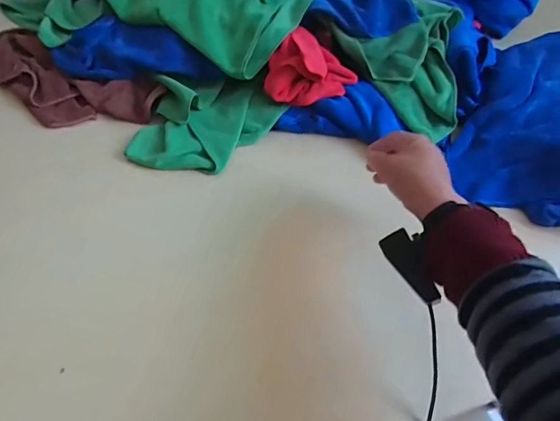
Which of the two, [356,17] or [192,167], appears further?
[356,17]

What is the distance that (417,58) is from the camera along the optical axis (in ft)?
2.041

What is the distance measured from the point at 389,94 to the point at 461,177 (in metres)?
0.160

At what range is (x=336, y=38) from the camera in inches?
24.61

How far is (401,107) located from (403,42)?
0.106 m

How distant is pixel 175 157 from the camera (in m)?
0.555

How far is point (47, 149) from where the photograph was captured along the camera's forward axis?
607 millimetres

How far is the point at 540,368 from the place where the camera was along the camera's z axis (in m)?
0.241

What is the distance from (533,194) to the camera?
0.530 metres

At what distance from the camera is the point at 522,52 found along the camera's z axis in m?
0.674

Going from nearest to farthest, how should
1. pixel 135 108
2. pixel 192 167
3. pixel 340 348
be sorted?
pixel 340 348 → pixel 192 167 → pixel 135 108

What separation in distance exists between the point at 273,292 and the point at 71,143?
0.385 meters

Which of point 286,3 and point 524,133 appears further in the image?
point 286,3

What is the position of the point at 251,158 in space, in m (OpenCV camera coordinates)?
(-0.040, -0.073, 0.576)

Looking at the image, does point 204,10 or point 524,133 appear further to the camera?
point 204,10

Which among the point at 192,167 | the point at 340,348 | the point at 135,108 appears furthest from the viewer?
the point at 135,108

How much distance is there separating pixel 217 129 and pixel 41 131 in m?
0.276

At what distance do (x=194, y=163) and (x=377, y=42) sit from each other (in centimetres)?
33.9

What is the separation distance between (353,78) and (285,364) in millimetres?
412

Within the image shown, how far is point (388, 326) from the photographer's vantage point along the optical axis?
16.74 inches

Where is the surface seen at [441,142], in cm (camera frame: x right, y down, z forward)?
(23.5, -9.9, 59.7)

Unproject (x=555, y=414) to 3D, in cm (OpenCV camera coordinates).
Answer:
(15.3, 11.3, 22.7)

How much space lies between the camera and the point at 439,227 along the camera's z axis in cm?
34.5
